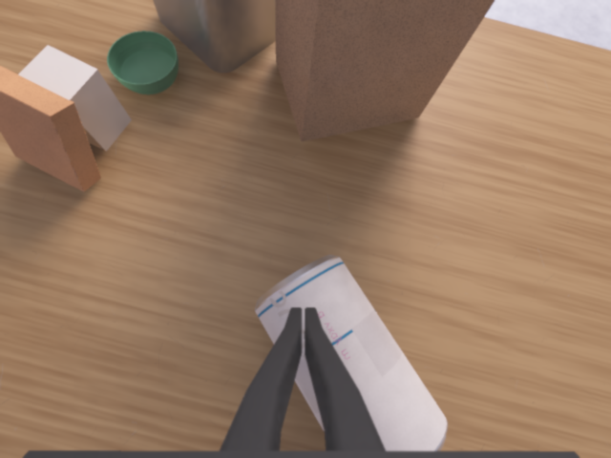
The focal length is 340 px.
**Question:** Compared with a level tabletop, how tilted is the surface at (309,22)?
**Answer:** 90°

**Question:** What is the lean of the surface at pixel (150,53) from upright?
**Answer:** 89°

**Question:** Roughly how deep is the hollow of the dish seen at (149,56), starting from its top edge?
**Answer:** 1.6 cm

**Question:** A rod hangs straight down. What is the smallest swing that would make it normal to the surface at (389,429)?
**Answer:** 7°

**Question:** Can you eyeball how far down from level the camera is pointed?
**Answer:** 72°

